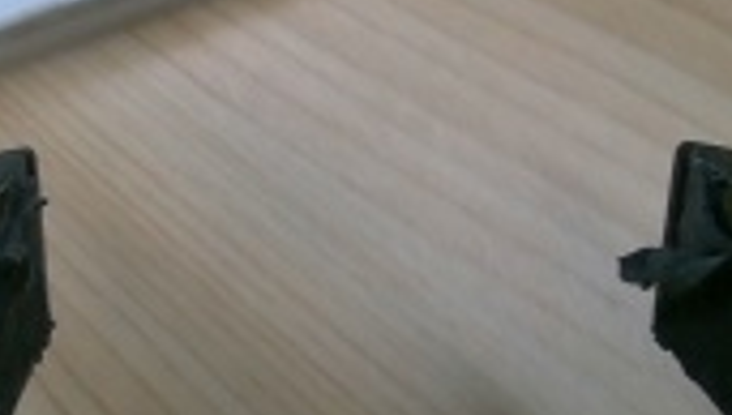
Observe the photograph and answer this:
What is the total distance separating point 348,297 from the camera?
0.13 metres

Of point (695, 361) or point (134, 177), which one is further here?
point (134, 177)

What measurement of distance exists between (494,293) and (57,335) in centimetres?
6.0

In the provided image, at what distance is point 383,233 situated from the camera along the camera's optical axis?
0.445 feet

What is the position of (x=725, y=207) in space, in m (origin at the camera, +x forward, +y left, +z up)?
(0.089, -0.033, 0.000)

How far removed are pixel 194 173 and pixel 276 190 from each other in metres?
0.01

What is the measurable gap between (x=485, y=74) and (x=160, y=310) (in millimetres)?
63

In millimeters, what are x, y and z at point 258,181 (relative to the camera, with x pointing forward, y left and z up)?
(136, 16, 4)

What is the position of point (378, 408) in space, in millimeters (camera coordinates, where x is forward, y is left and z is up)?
(125, -1, -26)

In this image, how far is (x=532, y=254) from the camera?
137 mm

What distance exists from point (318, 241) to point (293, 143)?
0.64 inches

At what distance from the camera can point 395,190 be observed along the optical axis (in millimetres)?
139

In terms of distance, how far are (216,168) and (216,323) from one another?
0.077ft

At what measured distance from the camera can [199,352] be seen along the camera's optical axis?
0.410 feet

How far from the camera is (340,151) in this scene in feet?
0.46

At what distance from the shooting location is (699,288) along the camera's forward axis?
0.09 meters

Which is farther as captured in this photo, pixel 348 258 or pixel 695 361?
pixel 348 258

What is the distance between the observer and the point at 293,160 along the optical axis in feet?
0.45

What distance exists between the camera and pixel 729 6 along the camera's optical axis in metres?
0.16

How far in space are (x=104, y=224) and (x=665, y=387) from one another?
0.08 metres
